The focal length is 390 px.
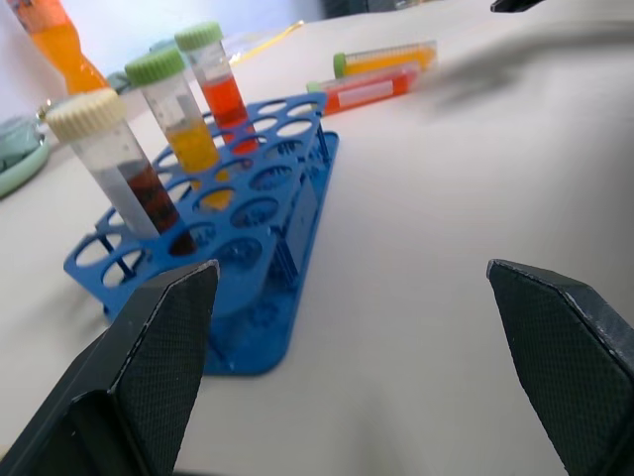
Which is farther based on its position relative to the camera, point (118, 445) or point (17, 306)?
point (17, 306)

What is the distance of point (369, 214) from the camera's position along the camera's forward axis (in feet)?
0.846

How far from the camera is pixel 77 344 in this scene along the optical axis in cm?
23.3

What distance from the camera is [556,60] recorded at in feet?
1.208

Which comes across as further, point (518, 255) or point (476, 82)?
point (476, 82)

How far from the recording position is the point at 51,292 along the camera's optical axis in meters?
0.285

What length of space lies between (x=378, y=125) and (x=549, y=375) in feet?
1.017

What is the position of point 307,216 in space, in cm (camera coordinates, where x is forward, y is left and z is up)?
(24.6, 0.7, 1.5)

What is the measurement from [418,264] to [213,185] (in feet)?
0.445

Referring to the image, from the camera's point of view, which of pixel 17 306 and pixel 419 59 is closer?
pixel 17 306

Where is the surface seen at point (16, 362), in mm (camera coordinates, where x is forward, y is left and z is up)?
(236, 184, -74)

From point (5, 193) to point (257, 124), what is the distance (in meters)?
0.359

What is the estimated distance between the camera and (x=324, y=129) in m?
0.380

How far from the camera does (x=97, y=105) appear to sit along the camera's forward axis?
0.183 m

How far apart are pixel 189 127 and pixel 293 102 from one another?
0.109 meters

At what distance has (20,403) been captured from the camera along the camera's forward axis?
0.211 meters

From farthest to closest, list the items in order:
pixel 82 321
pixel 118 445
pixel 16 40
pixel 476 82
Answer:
pixel 16 40
pixel 476 82
pixel 82 321
pixel 118 445

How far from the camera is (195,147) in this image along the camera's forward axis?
0.874ft

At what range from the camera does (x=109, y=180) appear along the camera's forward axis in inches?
7.90

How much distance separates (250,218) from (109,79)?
667 mm

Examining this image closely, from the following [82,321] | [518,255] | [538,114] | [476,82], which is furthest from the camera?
[476,82]

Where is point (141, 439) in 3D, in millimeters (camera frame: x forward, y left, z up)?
(62, 28, -32)

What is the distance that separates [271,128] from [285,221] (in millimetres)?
119
